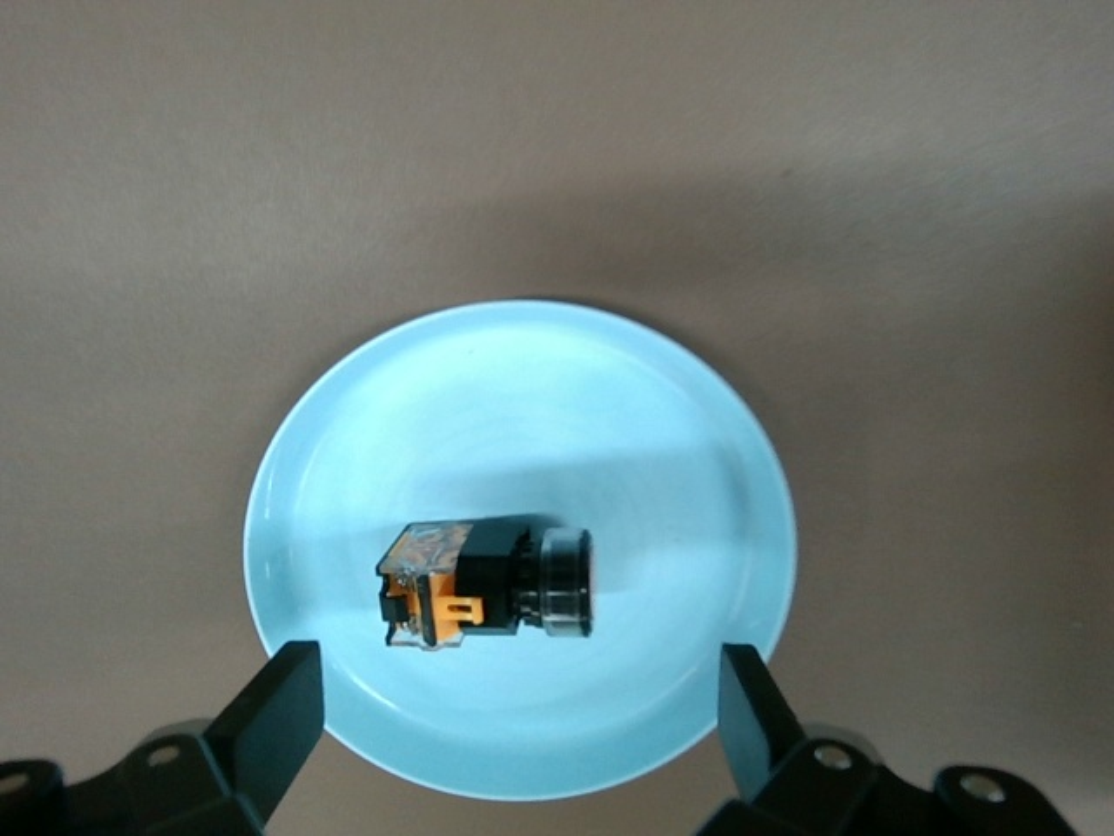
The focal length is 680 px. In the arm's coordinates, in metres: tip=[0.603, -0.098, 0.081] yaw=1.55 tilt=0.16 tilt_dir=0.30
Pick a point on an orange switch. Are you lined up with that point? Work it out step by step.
Orange switch: pixel (488, 584)
Going straight down, the gripper lands at: (521, 588)
Offset right in the picture ≈ -0.010 m
Offset up in the picture ≈ 0.003 m
Picture right, in the arm's axes = (cos(yaw), sin(yaw)) = (cos(1.55), sin(1.55)) = (0.021, 1.000)
Picture up, in the arm's axes = (-sin(yaw), cos(yaw)) = (-1.000, 0.021)
Move = offset right * picture right + offset up * picture up = -0.010 * (0.021, 1.000) + 0.003 * (-1.000, 0.021) = (-0.003, -0.010) m
New position = tip + move = (0.603, -0.098) + (-0.003, -0.010) = (0.600, -0.108) m
Length of the move = sqrt((-0.003)^2 + (-0.010)^2) = 0.010 m
Lined up (within 0.02 m)? 0.010 < 0.02, so yes
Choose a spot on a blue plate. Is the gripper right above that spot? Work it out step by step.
Blue plate: pixel (523, 384)
Going straight down, the gripper lands at: (521, 588)
Offset right in the picture ≈ 0.002 m
Offset up in the picture ≈ 0.059 m
Picture right, in the arm's axes = (cos(yaw), sin(yaw)) = (cos(1.55), sin(1.55)) = (0.021, 1.000)
Picture up, in the arm's axes = (-sin(yaw), cos(yaw)) = (-1.000, 0.021)
Move = offset right * picture right + offset up * picture up = 0.002 * (0.021, 1.000) + 0.059 * (-1.000, 0.021) = (-0.059, 0.003) m
New position = tip + move = (0.603, -0.098) + (-0.059, 0.003) = (0.544, -0.095) m
Length of the move = sqrt((-0.059)^2 + 0.003^2) = 0.059 m
Lined up (within 0.02 m)? 0.059 >= 0.02, so no
